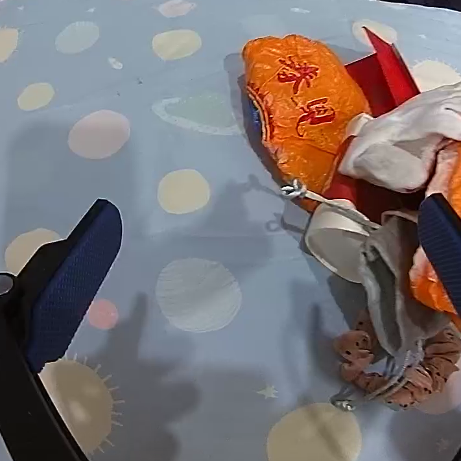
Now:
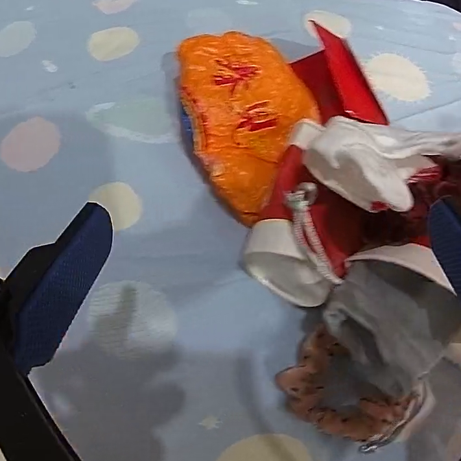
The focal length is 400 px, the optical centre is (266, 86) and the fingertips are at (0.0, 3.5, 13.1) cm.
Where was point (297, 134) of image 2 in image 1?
[355, 128]
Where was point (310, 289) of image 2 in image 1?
[361, 268]
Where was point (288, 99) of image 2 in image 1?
[344, 97]
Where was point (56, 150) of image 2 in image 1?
[125, 140]
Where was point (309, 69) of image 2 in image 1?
[361, 71]
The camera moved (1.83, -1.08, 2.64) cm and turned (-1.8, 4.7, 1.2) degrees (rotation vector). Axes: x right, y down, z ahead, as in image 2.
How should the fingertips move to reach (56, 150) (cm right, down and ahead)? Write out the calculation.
In image 1: (125, 140)
Lens distortion: too large to triangulate
Depth ~ 24.2 cm
Right of the camera ~ -14.3 cm
Down from the camera ~ 4.4 cm
From the fingertips = (right, down, depth) - fingertips = (-14.3, 4.4, 24.2) - (0.0, 3.5, 13.1) = (-14.3, 0.9, 11.1) cm
If I closed now, would that point be between the fingertips? no
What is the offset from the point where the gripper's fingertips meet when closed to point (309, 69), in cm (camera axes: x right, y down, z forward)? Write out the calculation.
In image 1: (361, 71)
Lens distortion: small
With the camera's turn undone = (361, 71) rotated by (1.8, -4.7, -1.2) degrees = (327, 57)
Parallax in x = 327 - 309 = 18 px
Pixels from centre = 327 - 266 = 61 px
Depth = (focal length * move right - pixels from centre * move ahead) / parallax = (400 * 1.83 - 61 * 2.64) / 18 = (732 - 161.04) / 18 = 570.96 / 18 = 31.7 cm
Right of the camera = (x - centre x) * depth / focal length = (309 - 266) * 31.7 / 400 = 3.4 cm
Down from the camera = (y - centre y) * depth / focal length = (69 - 86) * 31.7 / 400 = -1.3 cm
From the fingertips = (right, down, depth) - fingertips = (3.4, -1.3, 31.7) - (0.0, 3.5, 13.1) = (3.4, -4.8, 18.6) cm
If I closed now, would that point be between the fingertips? no
